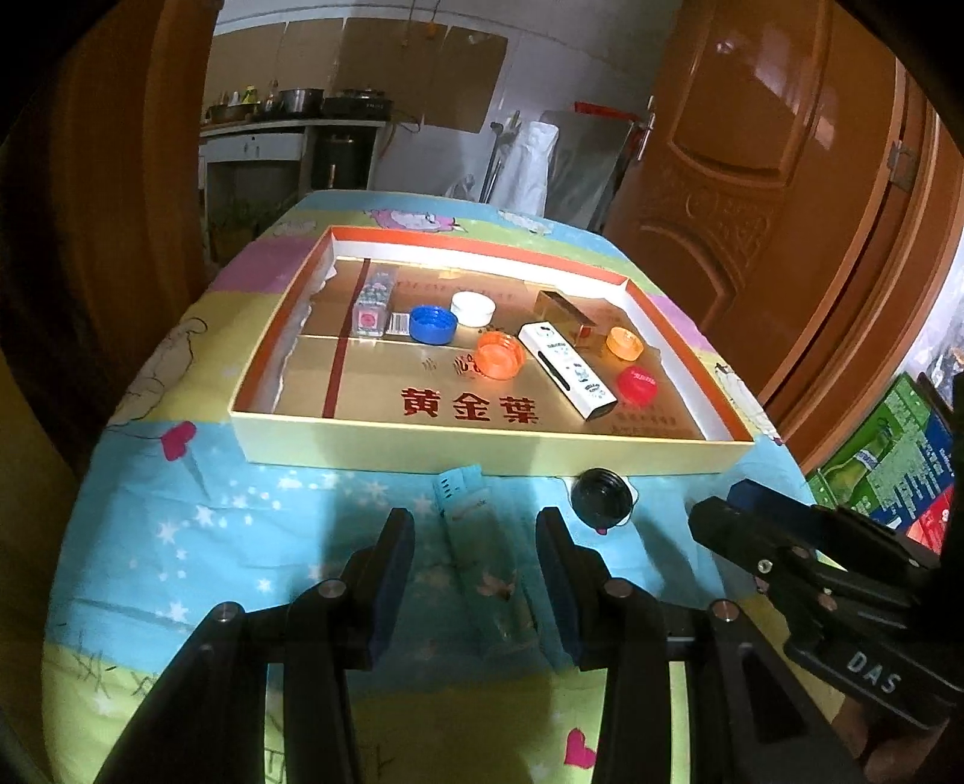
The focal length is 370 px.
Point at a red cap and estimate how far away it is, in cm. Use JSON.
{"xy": [636, 385], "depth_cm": 23.7}
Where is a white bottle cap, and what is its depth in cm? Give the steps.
Location: (473, 308)
Edges: (450, 306), (493, 313)
Apparent span = sqrt((493 - 450)**2 + (313 - 306)**2) = 44 px
True span ~ 2.9 cm
Distance from the camera = focal length * true span / apparent span = 370 * 2.9 / 44 = 24.4 cm
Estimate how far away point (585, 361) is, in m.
0.26
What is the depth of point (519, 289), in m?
0.32
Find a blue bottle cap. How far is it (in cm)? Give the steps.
Location: (432, 324)
Edges: (409, 323), (456, 327)
Apparent span = sqrt((456 - 409)**2 + (327 - 323)**2) = 47 px
True span ~ 2.9 cm
Distance from the camera = focal length * true span / apparent span = 370 * 2.9 / 47 = 22.8 cm
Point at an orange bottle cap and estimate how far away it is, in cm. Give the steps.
Location: (500, 354)
Edges: (477, 344), (520, 369)
Apparent span = sqrt((520 - 477)**2 + (369 - 344)**2) = 50 px
True span ~ 3.0 cm
Distance from the camera = focal length * true span / apparent span = 370 * 3.0 / 50 = 22.2 cm
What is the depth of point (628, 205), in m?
0.95
